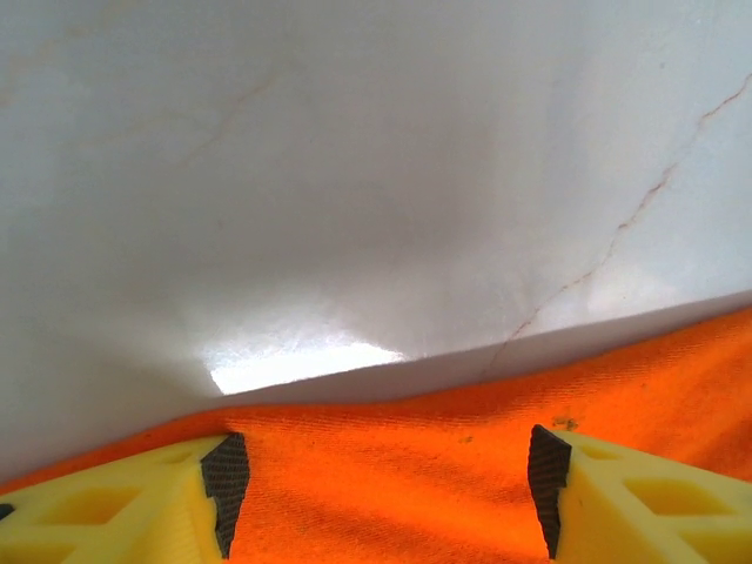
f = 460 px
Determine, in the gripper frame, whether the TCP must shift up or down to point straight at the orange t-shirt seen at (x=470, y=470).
down
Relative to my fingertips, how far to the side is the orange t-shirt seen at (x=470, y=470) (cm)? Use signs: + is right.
2.2
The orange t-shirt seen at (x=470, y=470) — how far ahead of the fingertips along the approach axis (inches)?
0.6
